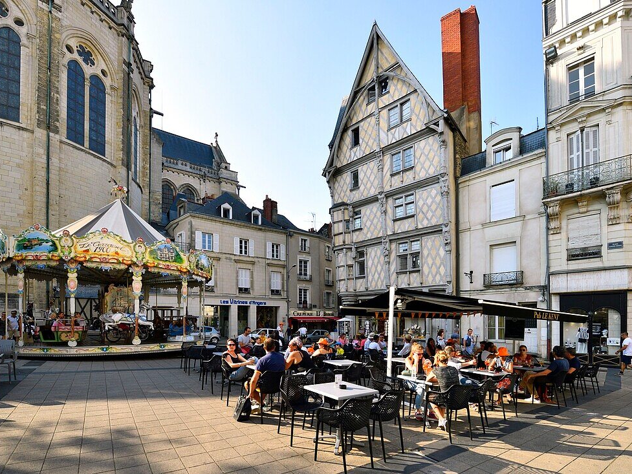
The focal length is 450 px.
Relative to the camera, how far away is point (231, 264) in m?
31.3

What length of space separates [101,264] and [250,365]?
9.54 m

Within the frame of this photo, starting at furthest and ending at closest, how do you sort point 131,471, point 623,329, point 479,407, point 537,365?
1. point 623,329
2. point 537,365
3. point 479,407
4. point 131,471

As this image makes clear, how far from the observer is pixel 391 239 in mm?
22707

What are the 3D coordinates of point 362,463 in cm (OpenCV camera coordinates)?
(53, 259, 512)

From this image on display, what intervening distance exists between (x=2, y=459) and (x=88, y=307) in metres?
25.3

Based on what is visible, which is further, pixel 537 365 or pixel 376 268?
pixel 376 268

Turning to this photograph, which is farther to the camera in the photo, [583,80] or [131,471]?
[583,80]

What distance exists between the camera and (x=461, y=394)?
6092 mm

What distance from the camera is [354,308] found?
9669mm

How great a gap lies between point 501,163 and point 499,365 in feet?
40.8

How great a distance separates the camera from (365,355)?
11.7 m

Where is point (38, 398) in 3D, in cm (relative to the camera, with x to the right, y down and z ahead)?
(-504, 293, 830)

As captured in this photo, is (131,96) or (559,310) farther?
(131,96)

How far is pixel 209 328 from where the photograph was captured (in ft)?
81.5

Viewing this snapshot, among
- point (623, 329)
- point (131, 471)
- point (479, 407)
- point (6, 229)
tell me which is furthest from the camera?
point (6, 229)

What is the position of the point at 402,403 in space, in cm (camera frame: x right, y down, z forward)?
(153, 296, 794)

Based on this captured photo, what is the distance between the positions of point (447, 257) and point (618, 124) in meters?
8.18

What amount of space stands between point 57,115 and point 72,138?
5.30 feet

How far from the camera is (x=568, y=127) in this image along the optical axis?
639 inches

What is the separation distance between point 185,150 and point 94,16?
22.7m

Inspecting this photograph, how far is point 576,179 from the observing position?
1570 cm

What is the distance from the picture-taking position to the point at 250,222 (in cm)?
3326
